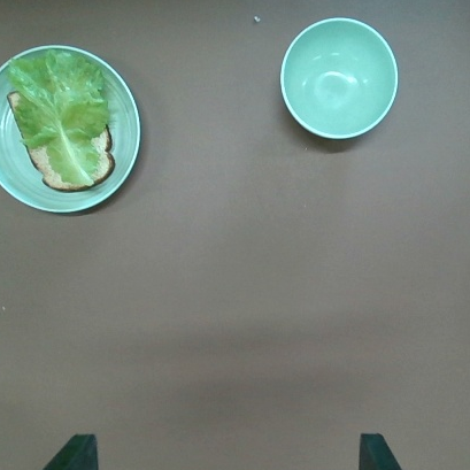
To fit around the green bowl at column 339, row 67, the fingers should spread 135 millimeters.
